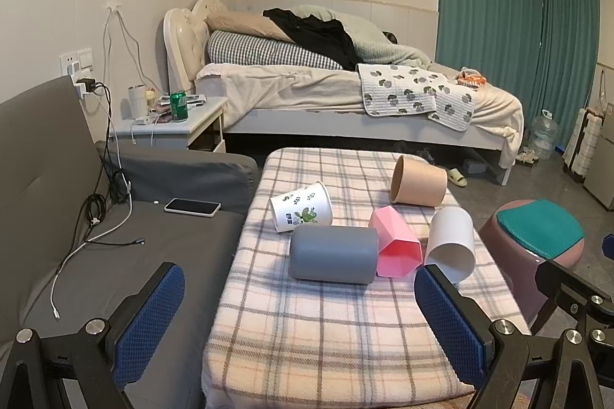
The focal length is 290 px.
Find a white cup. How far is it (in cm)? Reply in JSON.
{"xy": [450, 241], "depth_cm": 31.9}
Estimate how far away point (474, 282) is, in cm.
33.8
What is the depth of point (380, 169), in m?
0.639
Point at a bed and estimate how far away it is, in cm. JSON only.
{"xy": [355, 90], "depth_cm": 143.4}
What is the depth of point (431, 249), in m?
0.333
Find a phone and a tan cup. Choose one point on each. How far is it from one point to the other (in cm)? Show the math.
Phone: at (191, 207), depth ≈ 81.5 cm
Tan cup: at (420, 181), depth ≈ 46.8 cm
Gap across the image ≈ 53.1 cm
Depth gap = 81.5 − 46.8 = 34.7 cm
Straight-line distance = √(gap across the image² + depth gap²) = √(53.1² + 34.7²) = 63.4 cm
